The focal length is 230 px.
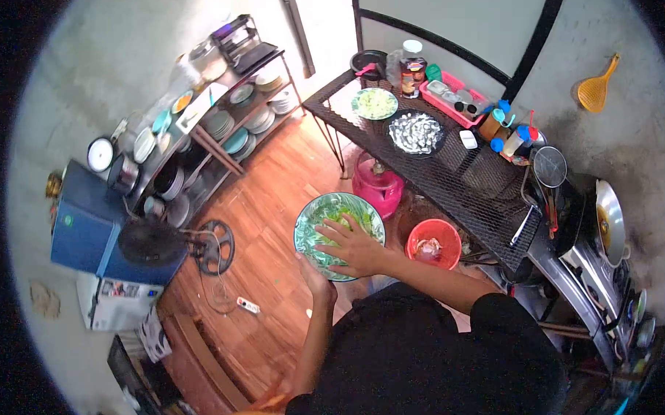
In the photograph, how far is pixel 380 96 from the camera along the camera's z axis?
0.941 metres

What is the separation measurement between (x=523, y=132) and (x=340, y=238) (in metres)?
0.844

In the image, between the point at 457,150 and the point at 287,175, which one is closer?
the point at 457,150

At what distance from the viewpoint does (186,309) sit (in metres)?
1.543

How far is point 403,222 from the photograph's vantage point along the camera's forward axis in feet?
5.116

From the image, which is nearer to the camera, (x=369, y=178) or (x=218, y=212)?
(x=369, y=178)

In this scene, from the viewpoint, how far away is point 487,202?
75.7 centimetres

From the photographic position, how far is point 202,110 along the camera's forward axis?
1.213 metres

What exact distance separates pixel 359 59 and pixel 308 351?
130.1 cm

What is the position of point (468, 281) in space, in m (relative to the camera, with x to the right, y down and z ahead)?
(0.261, 0.146, 0.363)

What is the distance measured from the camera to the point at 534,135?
63.8 centimetres

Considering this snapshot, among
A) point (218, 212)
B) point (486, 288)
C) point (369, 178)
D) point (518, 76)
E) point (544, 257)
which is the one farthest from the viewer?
point (218, 212)

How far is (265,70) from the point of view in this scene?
155.4 centimetres

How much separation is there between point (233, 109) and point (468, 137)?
5.586ft

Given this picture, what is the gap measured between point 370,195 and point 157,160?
143.0cm

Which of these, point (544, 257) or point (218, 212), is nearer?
point (544, 257)

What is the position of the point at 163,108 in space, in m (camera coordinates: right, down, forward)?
(-1.330, -0.749, 1.242)

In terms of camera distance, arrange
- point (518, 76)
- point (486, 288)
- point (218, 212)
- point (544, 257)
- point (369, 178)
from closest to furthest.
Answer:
point (486, 288), point (518, 76), point (544, 257), point (369, 178), point (218, 212)

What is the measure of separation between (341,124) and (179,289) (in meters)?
1.983

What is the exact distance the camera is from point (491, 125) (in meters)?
0.786

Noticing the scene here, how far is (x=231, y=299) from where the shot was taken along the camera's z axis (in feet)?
5.066

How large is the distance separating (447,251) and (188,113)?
198.4 cm

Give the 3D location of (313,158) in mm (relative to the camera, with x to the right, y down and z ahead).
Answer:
(-157, -387, 1772)
